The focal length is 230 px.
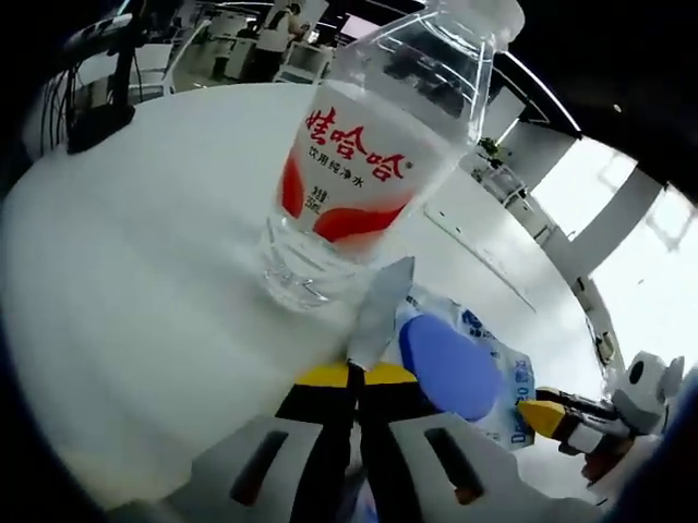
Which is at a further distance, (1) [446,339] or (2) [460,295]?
(2) [460,295]

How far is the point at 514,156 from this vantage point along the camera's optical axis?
421.3 centimetres

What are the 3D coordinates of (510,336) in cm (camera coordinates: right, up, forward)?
(19.4, -9.7, 22.8)

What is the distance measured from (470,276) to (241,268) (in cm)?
24.9

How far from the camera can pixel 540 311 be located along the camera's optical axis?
0.34 meters

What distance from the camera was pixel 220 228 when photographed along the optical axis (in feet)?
0.45

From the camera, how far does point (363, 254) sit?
0.284 feet

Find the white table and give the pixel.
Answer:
(142, 294)

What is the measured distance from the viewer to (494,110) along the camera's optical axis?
150.79 inches

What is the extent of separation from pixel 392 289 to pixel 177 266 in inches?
5.55

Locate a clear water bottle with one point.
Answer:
(365, 163)

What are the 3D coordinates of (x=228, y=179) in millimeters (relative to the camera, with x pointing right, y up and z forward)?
(-108, 68, 167)

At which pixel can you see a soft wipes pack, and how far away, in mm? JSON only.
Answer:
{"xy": [485, 376], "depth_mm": 148}

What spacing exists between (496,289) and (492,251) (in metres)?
0.11

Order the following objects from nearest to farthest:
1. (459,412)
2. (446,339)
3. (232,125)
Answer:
(459,412) < (446,339) < (232,125)

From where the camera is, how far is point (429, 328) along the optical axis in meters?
0.15

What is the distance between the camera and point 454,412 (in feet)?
0.38

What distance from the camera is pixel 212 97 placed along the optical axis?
0.818 feet

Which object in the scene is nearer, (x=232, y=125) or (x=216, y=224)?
(x=216, y=224)

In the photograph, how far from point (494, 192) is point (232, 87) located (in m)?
3.23
